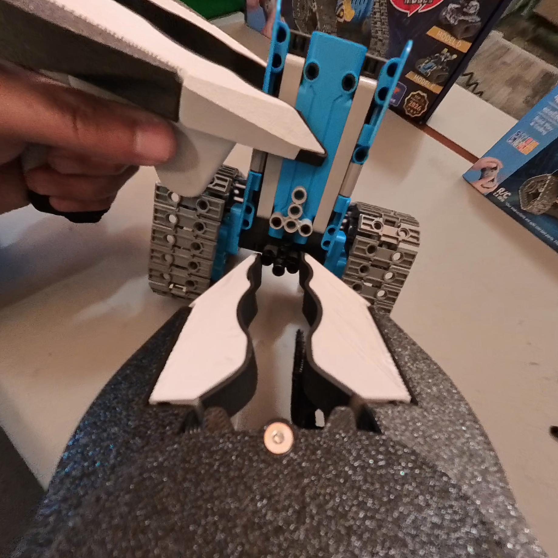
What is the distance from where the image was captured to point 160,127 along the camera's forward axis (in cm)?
9.7

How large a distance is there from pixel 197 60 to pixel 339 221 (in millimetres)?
89

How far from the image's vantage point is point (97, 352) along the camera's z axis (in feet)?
0.538

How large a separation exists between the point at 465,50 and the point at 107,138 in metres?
0.376

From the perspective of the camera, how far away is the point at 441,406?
6.0 centimetres

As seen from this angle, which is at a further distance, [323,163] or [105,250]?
[105,250]

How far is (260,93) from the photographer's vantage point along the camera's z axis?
96 millimetres

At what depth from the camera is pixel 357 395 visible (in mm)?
63

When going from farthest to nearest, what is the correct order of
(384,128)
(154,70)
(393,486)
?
1. (384,128)
2. (154,70)
3. (393,486)

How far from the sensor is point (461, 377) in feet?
0.636

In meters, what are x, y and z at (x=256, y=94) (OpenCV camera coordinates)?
(-0.008, -0.071, 0.095)

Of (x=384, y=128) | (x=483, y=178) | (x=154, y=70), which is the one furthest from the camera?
(x=384, y=128)

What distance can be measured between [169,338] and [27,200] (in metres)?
0.141

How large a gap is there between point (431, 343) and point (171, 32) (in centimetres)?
25.8

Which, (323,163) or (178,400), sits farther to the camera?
(323,163)

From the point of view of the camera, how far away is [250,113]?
9.4cm

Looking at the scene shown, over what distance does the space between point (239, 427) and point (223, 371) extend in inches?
4.43

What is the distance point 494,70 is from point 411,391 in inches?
132.13

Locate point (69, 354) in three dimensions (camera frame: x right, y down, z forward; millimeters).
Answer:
(-137, 50, 161)

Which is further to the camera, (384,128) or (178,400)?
(384,128)

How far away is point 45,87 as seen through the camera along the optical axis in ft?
0.280

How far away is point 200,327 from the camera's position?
0.085 m

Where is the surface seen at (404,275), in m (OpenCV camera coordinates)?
(0.075, -0.002, 0.144)
